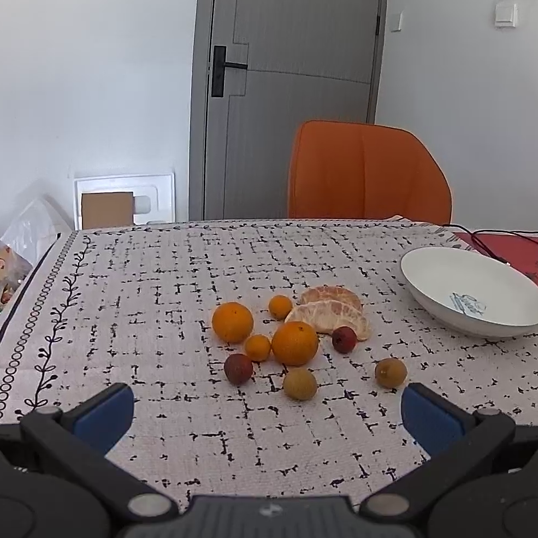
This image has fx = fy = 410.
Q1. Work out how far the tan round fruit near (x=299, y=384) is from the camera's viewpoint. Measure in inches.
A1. Close to 12.5 in.

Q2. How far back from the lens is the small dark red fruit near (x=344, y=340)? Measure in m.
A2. I'd say 0.375 m.

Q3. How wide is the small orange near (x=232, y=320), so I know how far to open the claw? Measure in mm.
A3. About 38 mm, judging by the image.

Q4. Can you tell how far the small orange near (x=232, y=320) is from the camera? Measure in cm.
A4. Looks like 37.2 cm.

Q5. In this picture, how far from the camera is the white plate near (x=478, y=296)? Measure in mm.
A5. I'd say 493 mm.

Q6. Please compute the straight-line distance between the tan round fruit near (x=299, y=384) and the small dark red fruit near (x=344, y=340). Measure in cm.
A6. About 8.0 cm.

